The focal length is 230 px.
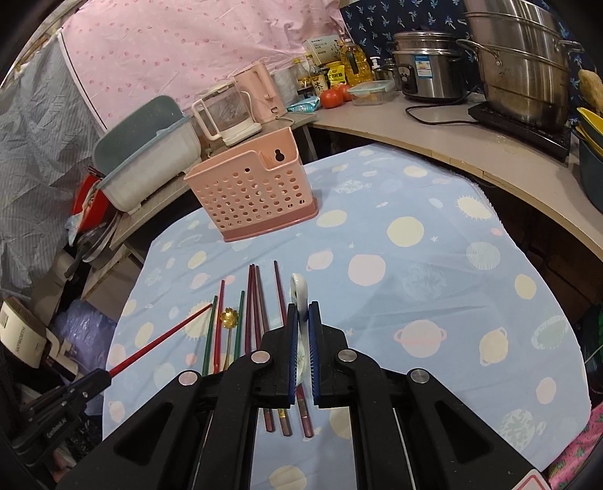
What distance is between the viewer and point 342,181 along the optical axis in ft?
1.448

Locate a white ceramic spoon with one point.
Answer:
(298, 292)

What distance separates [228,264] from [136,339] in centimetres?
23.2

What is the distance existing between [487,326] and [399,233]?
0.171 m

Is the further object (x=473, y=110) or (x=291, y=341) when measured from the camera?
(x=473, y=110)

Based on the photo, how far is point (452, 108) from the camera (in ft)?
1.652

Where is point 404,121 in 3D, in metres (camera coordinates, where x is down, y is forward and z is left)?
(-0.347, 0.502, -0.266)

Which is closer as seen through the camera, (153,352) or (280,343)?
(280,343)

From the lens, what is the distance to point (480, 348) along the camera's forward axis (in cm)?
16.5

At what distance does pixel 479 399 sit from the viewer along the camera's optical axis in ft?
0.436

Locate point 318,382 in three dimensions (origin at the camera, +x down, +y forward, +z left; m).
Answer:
(0.040, 0.065, -0.005)

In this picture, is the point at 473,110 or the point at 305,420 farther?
the point at 473,110

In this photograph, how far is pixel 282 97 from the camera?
94.6 cm

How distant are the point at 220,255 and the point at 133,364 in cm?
26.1

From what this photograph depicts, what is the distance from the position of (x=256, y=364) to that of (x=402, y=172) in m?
0.435

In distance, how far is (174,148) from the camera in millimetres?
621

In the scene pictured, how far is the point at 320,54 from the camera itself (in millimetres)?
863

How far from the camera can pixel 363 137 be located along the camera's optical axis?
0.529 m
